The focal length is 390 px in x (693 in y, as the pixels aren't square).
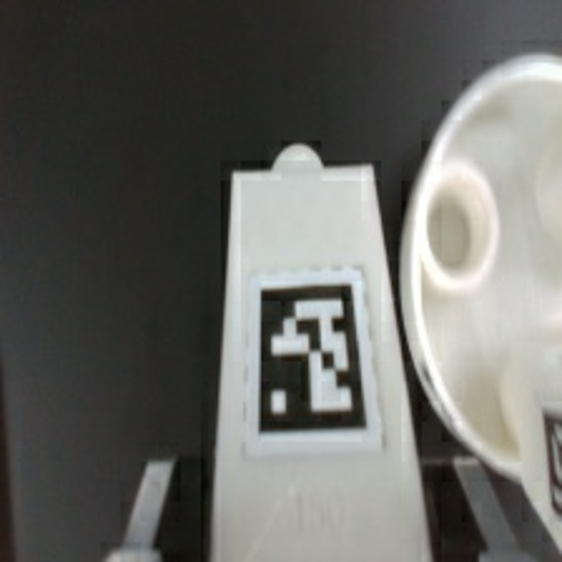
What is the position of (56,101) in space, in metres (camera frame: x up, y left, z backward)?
(0.055, 0.128, -0.222)

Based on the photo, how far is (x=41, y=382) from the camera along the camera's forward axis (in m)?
0.213

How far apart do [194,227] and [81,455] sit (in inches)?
3.52

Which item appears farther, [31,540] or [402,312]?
[31,540]

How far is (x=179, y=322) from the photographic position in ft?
0.677

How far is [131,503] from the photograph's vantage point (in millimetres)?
204

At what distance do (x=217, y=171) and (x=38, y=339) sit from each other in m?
0.109

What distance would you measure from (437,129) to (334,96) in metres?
0.052

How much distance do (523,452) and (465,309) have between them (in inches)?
1.62

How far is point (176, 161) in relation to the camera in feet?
0.696

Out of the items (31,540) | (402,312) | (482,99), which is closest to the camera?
(482,99)

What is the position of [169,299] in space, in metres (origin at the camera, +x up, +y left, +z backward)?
(-0.007, 0.061, -0.208)

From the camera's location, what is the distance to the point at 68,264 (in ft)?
0.707

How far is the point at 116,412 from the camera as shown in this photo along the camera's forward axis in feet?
0.680

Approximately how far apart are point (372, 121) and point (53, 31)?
0.592ft

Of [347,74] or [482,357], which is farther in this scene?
[347,74]

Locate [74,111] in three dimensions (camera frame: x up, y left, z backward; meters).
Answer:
(0.051, 0.117, -0.221)

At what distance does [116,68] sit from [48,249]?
0.067 meters

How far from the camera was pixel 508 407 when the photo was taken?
176 millimetres

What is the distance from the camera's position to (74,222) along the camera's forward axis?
0.711ft

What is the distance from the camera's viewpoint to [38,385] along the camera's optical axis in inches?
8.40

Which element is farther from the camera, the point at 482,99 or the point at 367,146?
the point at 367,146

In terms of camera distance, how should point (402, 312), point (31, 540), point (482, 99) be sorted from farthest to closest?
point (31, 540)
point (402, 312)
point (482, 99)
